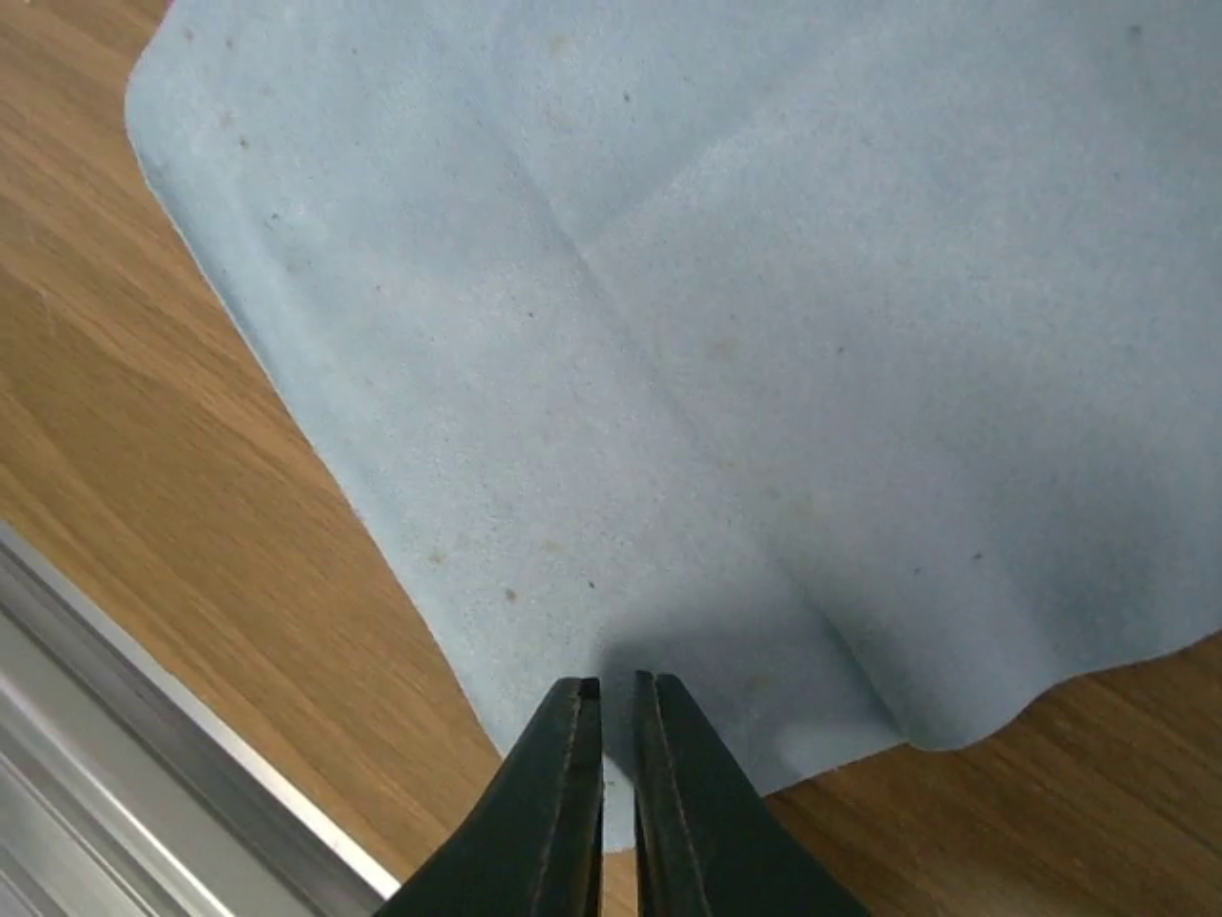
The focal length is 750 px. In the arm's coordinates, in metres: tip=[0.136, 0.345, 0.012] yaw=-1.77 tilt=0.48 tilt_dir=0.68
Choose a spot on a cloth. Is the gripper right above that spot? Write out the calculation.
Cloth: pixel (757, 352)
Spot straight below the gripper: (628, 705)
Gap right in the image ≈ 0.016 m
Gap up in the image ≈ 0.046 m
Image right, in the arm's axes = (cos(yaw), sin(yaw)) = (cos(-1.77), sin(-1.77)) = (-0.198, -0.980)
Image up, in the arm's axes = (-sin(yaw), cos(yaw)) = (0.980, -0.198)
Move = gap right * image right + gap up * image up = 0.016 * (-0.198, -0.980) + 0.046 * (0.980, -0.198) = (0.042, -0.025) m
Goal = tip + move = (0.136, 0.345) + (0.042, -0.025) = (0.178, 0.320) m
Distance to move = sqrt(0.042^2 + (-0.025)^2) = 0.049 m
Lined up (within 0.02 m)? 0.049 >= 0.02, so no
